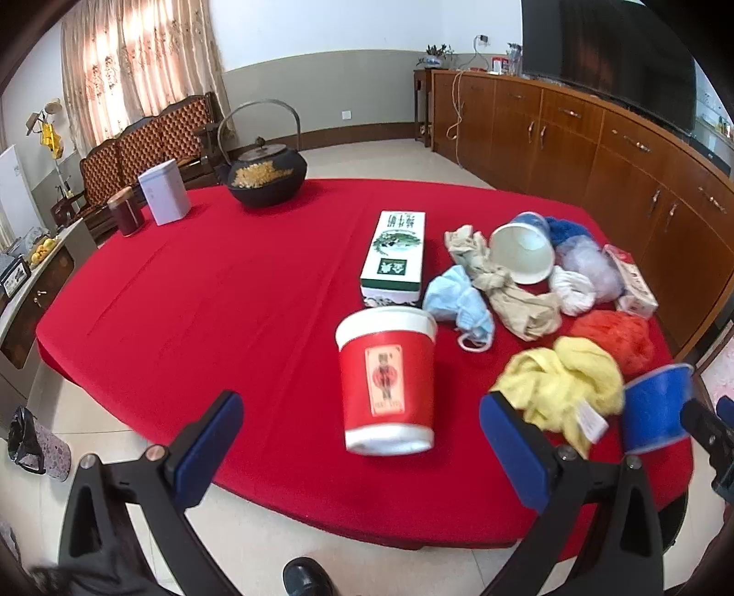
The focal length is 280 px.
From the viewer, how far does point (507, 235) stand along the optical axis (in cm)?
25.3

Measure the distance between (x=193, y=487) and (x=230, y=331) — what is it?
20.9cm

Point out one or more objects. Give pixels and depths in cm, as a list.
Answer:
- red cup (388,381): 15.1 cm
- red table (184,294): 30.5 cm

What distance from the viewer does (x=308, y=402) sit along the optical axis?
0.666ft

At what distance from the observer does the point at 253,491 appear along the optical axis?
159mm

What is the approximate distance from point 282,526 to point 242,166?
0.71 m

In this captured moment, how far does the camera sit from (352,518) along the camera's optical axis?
145 millimetres

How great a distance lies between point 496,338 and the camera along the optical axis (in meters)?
0.23

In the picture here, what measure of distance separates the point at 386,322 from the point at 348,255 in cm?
17.6

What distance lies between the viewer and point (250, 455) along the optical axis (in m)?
0.17

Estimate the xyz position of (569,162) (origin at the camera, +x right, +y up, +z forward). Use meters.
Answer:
(0.974, 0.689, 0.866)

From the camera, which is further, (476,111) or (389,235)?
(476,111)

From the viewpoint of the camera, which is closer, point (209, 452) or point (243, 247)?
point (209, 452)

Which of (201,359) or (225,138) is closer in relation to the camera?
(201,359)

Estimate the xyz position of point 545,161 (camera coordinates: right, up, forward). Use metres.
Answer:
(0.939, 0.758, 1.015)

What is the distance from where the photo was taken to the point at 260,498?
0.517 ft

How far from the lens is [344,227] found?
37.3 centimetres

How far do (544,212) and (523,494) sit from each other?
0.48 meters
